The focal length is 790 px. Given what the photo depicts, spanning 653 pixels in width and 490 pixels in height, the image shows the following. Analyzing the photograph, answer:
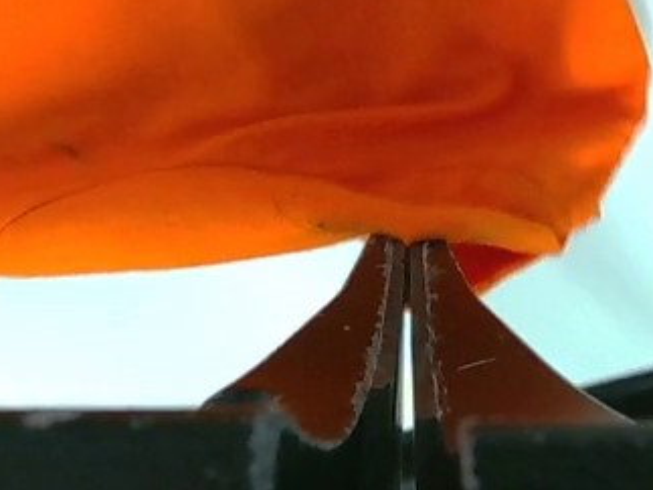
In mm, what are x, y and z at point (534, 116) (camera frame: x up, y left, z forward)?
(38, -58, 212)

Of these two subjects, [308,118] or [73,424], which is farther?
[308,118]

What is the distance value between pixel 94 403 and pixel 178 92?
0.728 feet

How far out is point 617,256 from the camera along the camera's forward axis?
9.98 inches

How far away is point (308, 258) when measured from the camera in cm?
29.0

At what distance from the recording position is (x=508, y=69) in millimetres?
207

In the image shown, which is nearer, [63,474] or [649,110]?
[63,474]

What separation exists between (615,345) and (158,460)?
0.27 metres

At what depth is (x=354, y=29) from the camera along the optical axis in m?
0.21

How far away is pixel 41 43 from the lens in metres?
0.23

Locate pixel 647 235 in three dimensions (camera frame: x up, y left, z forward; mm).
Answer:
(4, -105, 246)

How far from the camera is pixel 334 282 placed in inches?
11.65

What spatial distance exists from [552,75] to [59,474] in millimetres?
194

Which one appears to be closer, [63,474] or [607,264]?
[63,474]

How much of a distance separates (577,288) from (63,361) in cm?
24.7

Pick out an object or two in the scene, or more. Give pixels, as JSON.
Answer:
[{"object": "hem", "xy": [187, 219]}]

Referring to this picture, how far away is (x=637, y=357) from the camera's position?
0.28 m

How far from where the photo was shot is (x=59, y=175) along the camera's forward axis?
0.25 meters
